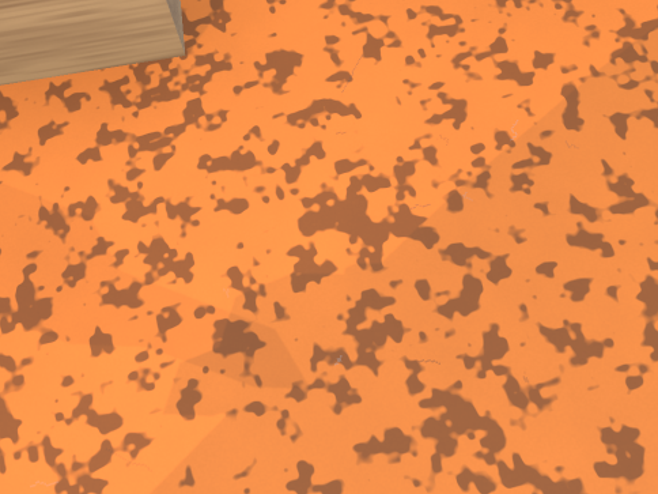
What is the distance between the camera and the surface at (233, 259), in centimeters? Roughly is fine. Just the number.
20
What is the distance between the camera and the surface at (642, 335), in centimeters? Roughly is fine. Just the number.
19
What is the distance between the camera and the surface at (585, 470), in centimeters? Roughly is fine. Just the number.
18
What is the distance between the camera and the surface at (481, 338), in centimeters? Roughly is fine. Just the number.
19
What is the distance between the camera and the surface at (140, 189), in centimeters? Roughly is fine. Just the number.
21
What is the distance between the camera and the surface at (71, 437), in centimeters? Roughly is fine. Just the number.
18
